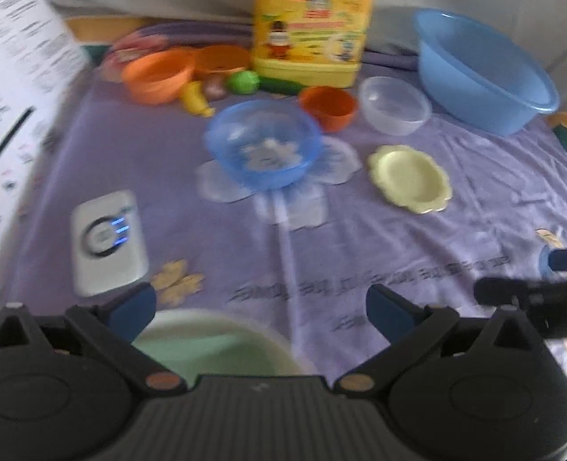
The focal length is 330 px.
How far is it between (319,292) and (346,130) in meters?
0.212

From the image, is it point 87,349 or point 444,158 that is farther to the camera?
point 444,158

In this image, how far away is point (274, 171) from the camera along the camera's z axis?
10.73 inches

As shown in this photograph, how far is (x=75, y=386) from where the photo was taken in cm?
5.2

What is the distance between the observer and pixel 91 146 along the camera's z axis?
1.066 ft

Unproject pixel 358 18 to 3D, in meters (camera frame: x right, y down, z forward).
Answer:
(0.100, -0.263, 0.346)

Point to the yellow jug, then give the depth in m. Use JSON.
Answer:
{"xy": [313, 14], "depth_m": 0.335}

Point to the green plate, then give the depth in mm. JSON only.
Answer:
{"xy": [208, 353], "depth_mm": 210}

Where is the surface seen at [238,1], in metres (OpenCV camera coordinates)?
(-0.062, -0.340, 0.402)

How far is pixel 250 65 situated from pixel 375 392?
1.462 feet

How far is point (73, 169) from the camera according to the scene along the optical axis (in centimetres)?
30.4

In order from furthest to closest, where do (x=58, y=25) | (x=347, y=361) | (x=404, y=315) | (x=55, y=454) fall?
(x=58, y=25), (x=347, y=361), (x=404, y=315), (x=55, y=454)

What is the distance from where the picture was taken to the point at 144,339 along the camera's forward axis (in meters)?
0.208

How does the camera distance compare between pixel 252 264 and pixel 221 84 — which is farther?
pixel 221 84

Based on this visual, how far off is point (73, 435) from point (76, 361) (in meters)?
0.023

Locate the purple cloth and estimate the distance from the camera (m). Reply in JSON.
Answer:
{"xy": [300, 240], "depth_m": 0.284}

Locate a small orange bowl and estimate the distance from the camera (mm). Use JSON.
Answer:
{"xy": [329, 105], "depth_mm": 376}

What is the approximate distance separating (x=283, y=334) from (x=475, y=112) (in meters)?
0.395

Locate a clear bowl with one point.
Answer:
[393, 105]

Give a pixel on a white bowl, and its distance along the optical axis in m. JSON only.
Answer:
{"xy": [278, 349], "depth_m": 0.208}

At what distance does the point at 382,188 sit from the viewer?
1.053ft

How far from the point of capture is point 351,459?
1.70 inches

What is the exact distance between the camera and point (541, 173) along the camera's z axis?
0.380 metres
